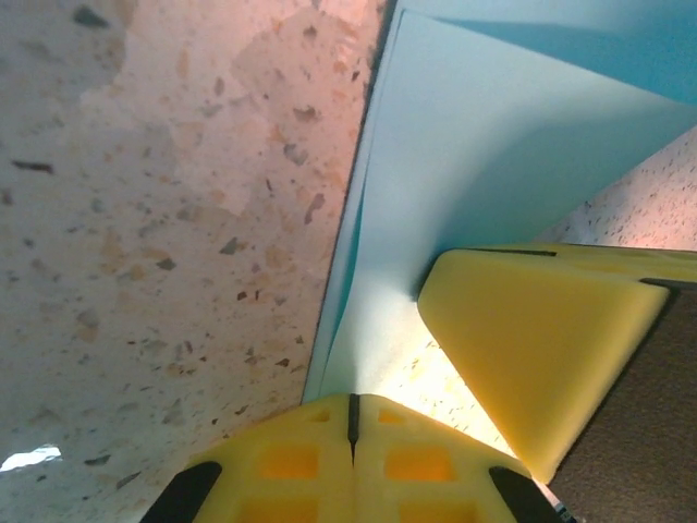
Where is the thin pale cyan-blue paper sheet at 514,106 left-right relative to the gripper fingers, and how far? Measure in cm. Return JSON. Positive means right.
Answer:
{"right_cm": 3.1}
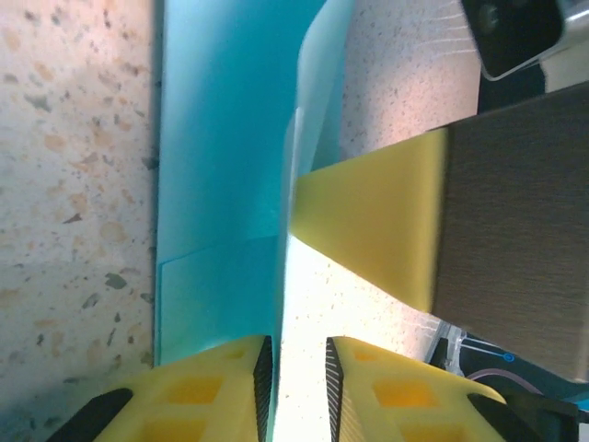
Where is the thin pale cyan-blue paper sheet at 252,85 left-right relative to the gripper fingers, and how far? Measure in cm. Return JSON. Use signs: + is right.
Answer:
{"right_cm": -1.4}
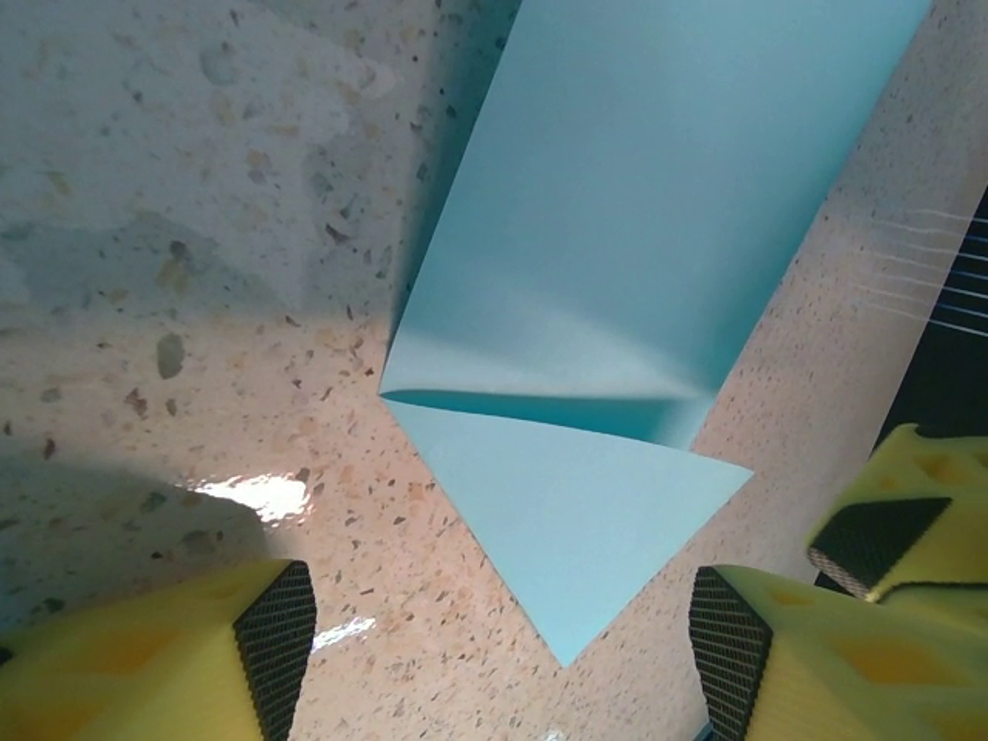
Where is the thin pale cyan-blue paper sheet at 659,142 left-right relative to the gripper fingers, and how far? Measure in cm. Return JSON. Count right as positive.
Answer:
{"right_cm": 3.2}
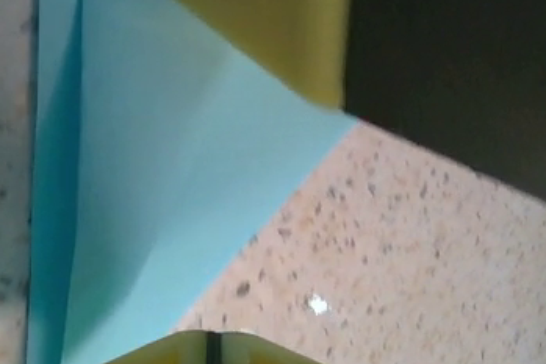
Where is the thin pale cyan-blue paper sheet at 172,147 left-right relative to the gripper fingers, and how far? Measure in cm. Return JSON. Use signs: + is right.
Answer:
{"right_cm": -0.8}
